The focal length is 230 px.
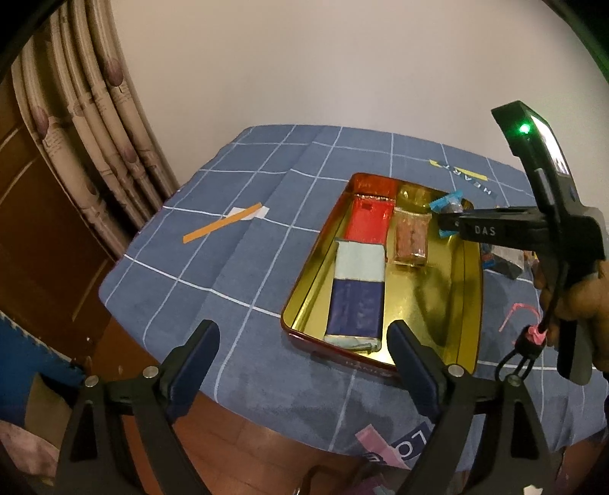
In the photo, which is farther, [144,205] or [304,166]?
[144,205]

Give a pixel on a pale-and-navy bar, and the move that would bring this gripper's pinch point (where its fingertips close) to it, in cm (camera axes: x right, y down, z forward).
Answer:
(357, 289), offset (5.5, -0.4, 9.9)

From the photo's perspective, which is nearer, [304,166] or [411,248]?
[411,248]

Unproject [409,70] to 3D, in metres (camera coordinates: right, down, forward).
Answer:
(0.228, -0.406, 0.342)

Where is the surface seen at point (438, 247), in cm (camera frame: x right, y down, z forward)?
(17.7, -1.5, 27.2)

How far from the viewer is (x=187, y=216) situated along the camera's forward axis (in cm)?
37.2

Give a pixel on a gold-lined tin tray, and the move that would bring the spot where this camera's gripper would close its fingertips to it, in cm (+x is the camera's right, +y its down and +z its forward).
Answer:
(466, 323), offset (16.9, 3.2, 6.3)

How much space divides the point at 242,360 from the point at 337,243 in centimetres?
16.7

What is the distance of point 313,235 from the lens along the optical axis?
0.310 meters

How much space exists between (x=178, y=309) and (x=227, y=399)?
0.130 meters

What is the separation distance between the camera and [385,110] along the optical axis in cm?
44.6

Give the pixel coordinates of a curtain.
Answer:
(87, 125)

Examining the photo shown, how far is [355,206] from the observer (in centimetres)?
31.2

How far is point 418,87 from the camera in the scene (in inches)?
14.41

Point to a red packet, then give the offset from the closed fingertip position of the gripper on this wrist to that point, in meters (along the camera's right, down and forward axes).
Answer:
(369,224), offset (0.084, -0.080, 0.160)

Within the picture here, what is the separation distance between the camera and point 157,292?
281 mm

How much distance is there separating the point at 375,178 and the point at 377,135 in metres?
0.262

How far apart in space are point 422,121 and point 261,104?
1.374ft

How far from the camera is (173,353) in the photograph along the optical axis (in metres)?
0.077

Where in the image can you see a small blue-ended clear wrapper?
(449, 203)

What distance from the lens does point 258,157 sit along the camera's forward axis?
465mm

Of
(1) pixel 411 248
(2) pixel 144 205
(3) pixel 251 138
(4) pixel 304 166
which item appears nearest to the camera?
(1) pixel 411 248
